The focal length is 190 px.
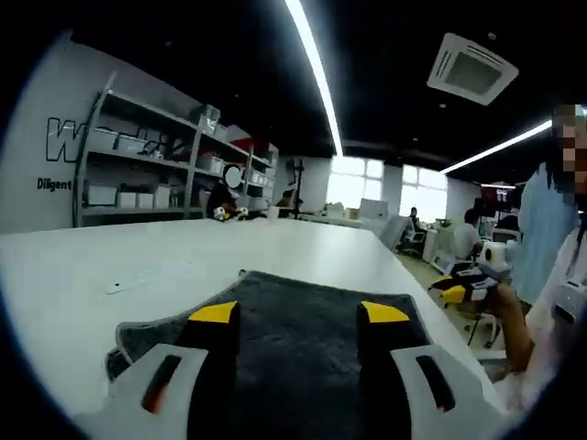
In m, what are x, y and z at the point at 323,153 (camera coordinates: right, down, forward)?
(0.885, -2.212, 6.193)

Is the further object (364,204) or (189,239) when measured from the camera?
(364,204)

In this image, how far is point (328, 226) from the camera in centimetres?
179.5

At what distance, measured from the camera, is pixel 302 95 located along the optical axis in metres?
2.974

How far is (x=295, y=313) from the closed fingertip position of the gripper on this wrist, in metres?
0.165

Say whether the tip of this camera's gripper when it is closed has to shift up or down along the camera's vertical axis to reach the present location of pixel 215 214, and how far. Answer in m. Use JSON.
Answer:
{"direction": "up", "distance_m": 0.091}

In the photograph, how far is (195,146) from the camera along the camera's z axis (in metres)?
2.167

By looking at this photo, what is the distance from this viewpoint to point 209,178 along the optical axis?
329.1 cm

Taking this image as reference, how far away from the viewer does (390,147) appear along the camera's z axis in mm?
4838

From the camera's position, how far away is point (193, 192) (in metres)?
2.940

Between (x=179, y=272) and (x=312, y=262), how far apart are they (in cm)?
38.8

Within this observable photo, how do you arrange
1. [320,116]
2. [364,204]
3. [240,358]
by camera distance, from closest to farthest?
[240,358], [320,116], [364,204]

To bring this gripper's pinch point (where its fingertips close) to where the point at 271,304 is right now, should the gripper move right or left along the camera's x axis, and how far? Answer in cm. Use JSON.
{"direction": "left", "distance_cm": 3.8}

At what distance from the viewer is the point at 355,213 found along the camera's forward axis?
12.748 feet

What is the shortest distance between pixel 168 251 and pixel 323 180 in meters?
6.037

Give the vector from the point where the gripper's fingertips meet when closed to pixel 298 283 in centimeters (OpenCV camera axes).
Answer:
(0.6, 7.8, 25.2)

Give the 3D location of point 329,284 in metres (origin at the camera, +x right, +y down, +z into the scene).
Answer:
(0.076, 0.150, 0.429)

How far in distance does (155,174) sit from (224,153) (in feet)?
5.377

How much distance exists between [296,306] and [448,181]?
23.223 feet

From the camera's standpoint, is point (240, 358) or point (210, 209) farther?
point (210, 209)

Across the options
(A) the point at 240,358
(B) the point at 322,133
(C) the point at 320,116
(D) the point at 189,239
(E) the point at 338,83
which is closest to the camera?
(A) the point at 240,358

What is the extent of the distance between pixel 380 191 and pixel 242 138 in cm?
428.2

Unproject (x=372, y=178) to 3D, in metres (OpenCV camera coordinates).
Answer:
(2.403, -1.314, 5.729)

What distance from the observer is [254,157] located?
153.27 inches

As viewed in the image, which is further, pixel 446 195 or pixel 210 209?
pixel 446 195

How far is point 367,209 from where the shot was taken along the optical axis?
5.612 m

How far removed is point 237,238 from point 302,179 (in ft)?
19.161
